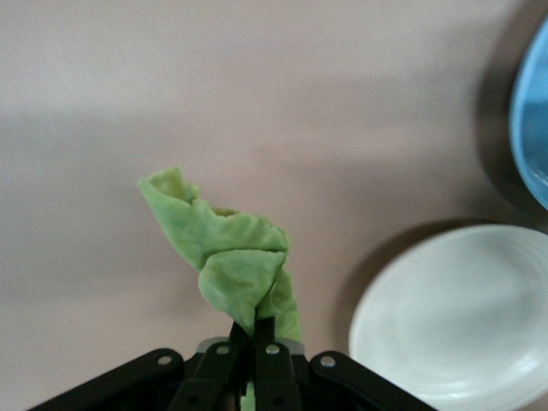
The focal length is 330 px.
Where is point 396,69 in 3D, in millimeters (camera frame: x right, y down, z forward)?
(82, -95, 224)

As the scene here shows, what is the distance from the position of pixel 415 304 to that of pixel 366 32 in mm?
215

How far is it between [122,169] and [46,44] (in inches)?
3.58

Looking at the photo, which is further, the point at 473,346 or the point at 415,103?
the point at 473,346

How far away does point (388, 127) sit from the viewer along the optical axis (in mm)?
237

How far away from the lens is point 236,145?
23.9 centimetres

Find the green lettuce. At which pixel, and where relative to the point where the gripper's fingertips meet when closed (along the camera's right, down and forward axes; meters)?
[227,257], offset (-0.009, -0.043, -0.032)

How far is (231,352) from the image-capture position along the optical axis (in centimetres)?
11.6

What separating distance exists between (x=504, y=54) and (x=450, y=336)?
0.228 metres

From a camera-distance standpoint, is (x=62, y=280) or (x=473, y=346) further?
(x=473, y=346)

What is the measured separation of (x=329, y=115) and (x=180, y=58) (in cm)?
10.7

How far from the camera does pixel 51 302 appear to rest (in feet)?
0.919

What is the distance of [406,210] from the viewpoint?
0.849 ft

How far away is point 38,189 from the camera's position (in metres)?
0.246

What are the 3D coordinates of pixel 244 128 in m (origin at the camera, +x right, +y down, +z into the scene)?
(-0.023, -0.057, 0.235)

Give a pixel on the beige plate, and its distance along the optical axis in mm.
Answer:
[454, 317], 286 mm

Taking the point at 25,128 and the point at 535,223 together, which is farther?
the point at 535,223

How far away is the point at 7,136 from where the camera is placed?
0.763 ft

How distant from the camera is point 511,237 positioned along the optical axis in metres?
0.252
